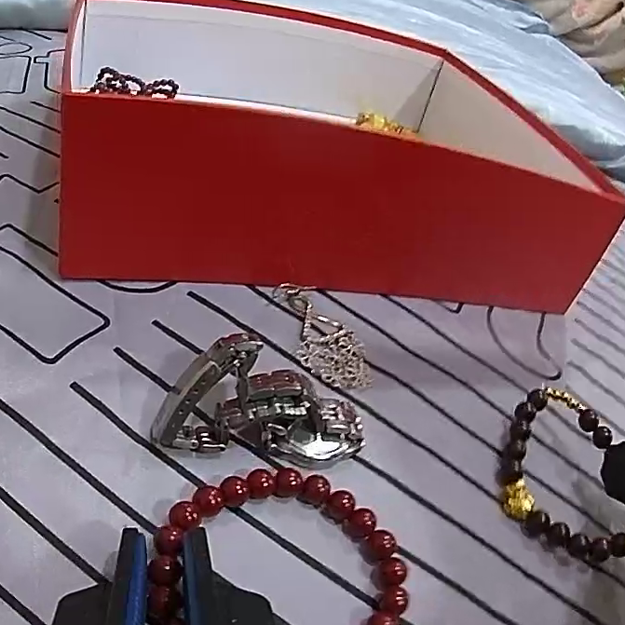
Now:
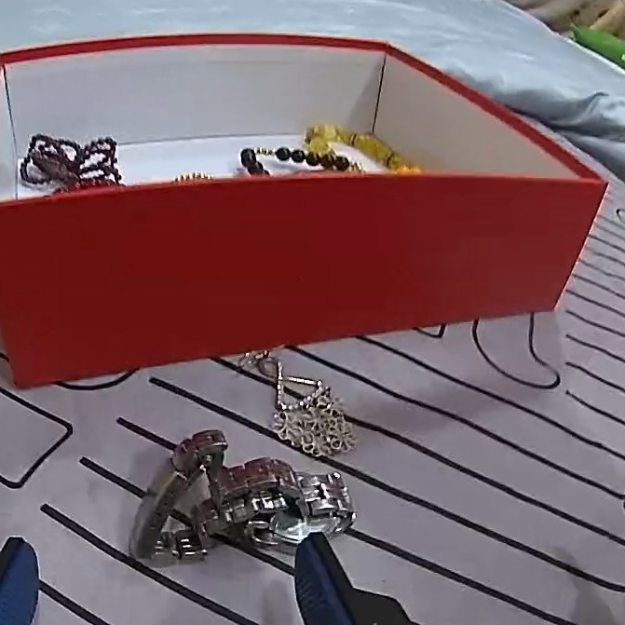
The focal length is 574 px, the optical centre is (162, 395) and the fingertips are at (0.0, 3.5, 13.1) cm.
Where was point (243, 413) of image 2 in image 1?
[270, 337]
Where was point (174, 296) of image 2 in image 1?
[227, 216]
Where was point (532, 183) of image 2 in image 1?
[560, 186]
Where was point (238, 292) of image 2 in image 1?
[286, 225]
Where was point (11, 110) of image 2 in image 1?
[84, 40]
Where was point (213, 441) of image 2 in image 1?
[249, 340]
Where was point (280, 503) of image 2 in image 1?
[301, 411]
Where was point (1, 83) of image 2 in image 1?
[83, 11]
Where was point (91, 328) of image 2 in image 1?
[145, 231]
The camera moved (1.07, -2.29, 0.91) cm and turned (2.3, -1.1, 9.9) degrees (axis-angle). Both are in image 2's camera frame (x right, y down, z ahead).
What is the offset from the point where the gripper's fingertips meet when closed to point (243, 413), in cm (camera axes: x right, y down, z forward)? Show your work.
Match in image 1: (270, 337)
Lens distortion: small
Corrected for the turn = (270, 337) rotated by (-2.3, 1.1, -9.9) degrees = (271, 341)
Parallax in y = 341 - 413 = -72 px
Pixels from centre = 341 - 395 = -54 px
Depth = (focal length × move down - pixels from centre × move ahead) / parallax = (574 × (-2.29) - (-54) × 0.91) / (-72) = (-1314.46 - (-49.14)) / (-72) = -1265.32 / (-72) = 17.6 cm
Right of the camera = (x - centre x) × depth / focal length = (243 - 162) × 17.6 / 574 = 2.5 cm
Down from the camera = (y - centre y) × depth / focal length = (413 - 395) × 17.6 / 574 = 0.6 cm
Offset = (right, down, depth) - fingertips = (2.5, 0.6, 17.6) - (0.0, 3.5, 13.1) = (2.5, -2.9, 4.5) cm
Between the fingers? no
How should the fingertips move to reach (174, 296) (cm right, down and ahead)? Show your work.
Match in image 1: (227, 216)
Lens distortion: too large to triangulate
Depth by eye ≈ 16.5 cm
Right of the camera = (x - centre x) × depth / focal length = (174 - 162) × 16.5 / 574 = 0.3 cm
Down from the camera = (y - centre y) × depth / focal length = (296 - 395) × 16.5 / 574 = -2.8 cm
Offset = (right, down, depth) - fingertips = (0.3, -2.8, 16.5) - (0.0, 3.5, 13.1) = (0.3, -6.3, 3.4) cm
Between the fingers? no
